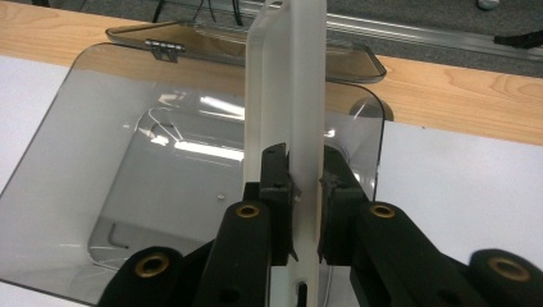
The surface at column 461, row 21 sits 109.2 cm from the camera.
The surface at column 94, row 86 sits 22.9 cm from the camera.
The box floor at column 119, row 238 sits 25.9 cm from the camera.
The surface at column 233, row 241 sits 6.2 cm from the camera.
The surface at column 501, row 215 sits 25.5 cm from the camera.
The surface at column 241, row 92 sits 30.6 cm from the camera.
